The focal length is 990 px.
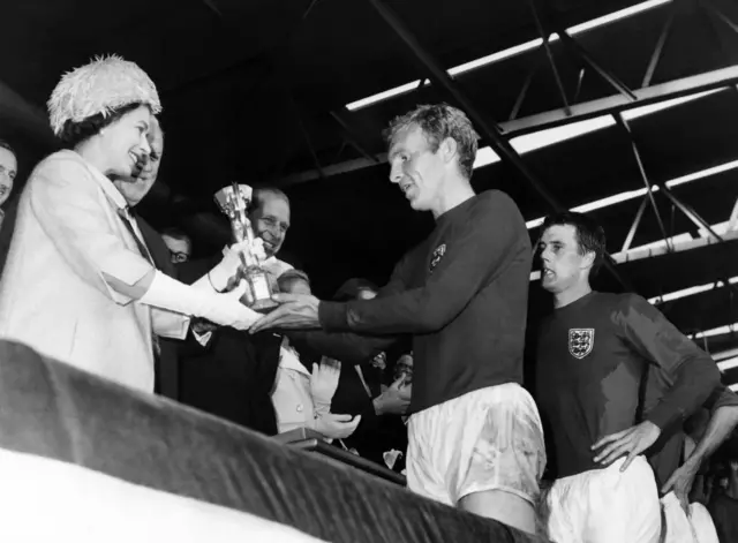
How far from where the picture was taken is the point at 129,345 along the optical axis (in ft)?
6.67

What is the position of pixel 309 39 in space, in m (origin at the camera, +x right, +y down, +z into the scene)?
(-0.38, -1.48, 6.31)

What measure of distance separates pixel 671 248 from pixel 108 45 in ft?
22.7

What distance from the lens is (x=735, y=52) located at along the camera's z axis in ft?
24.9

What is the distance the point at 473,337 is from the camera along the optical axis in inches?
90.4

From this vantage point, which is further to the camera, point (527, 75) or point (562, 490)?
point (527, 75)

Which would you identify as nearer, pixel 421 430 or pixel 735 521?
pixel 421 430

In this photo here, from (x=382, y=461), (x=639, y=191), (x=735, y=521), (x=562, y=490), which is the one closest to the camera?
(x=562, y=490)

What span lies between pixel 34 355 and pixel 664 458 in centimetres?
242

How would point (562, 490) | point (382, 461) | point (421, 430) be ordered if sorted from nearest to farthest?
1. point (421, 430)
2. point (562, 490)
3. point (382, 461)

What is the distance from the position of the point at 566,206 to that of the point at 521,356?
25.0 feet

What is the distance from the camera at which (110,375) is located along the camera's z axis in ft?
6.46

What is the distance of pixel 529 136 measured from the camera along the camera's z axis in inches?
347

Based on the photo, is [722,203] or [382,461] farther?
[722,203]

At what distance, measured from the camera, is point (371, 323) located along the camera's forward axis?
238 centimetres

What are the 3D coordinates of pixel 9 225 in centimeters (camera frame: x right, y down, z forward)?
(-75, -10, 206)

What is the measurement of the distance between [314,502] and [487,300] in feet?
2.96

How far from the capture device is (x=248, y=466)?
149 centimetres

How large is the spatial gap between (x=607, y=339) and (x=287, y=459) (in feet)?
5.96

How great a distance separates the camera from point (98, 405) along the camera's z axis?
1299mm

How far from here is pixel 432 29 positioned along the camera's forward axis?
22.3ft

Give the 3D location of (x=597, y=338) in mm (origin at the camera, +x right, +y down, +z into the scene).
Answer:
(732, 214, 3152)

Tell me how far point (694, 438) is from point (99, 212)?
3.30m
